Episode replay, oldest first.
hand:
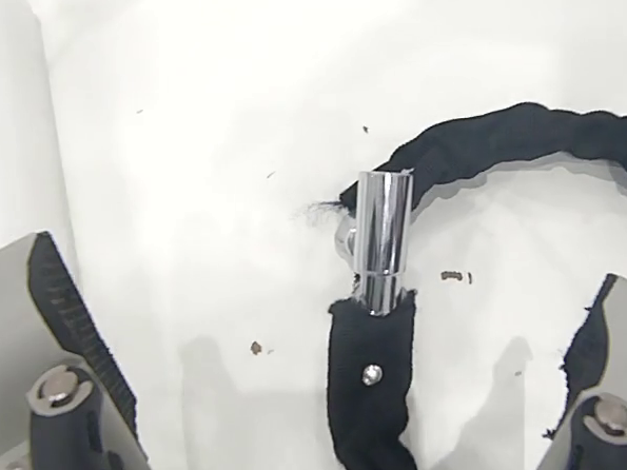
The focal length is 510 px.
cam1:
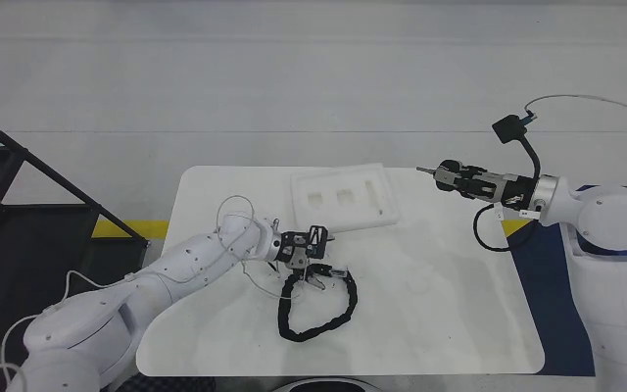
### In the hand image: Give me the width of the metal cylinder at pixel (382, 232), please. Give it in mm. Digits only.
18

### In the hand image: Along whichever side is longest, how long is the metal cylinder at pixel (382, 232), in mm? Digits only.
48

